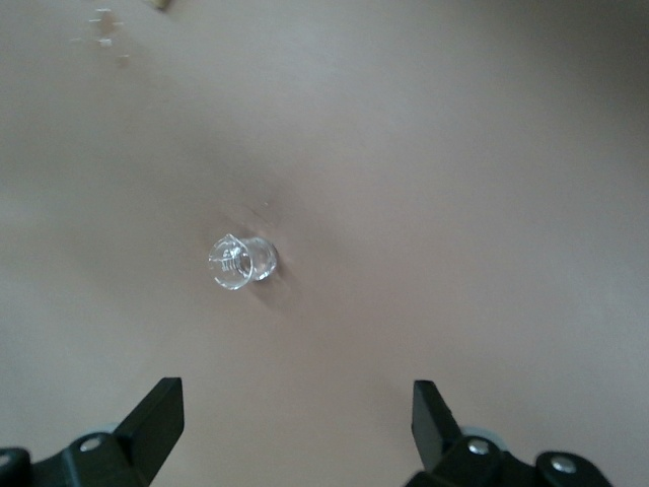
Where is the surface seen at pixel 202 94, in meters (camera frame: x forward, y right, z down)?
(0.438, -0.140, -0.169)

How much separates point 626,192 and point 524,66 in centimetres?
13.6

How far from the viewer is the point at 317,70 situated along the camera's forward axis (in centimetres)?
39.5

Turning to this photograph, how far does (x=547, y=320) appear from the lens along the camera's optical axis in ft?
1.138

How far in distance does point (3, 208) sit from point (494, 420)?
67.4cm

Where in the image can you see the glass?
(242, 261)

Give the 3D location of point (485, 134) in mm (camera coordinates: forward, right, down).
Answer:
(352, 142, -100)

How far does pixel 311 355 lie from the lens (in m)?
0.418

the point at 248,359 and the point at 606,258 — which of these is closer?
the point at 606,258

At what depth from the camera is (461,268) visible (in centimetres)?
36.6

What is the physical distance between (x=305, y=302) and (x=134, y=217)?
0.242 metres

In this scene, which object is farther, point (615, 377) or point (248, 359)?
point (248, 359)

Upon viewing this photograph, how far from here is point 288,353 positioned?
0.426 metres

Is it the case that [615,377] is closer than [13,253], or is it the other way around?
[615,377]

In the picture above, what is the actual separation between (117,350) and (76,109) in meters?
0.313

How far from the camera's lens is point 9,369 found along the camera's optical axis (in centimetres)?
56.4

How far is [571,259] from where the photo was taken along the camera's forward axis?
0.338 m

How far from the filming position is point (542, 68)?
1.099ft
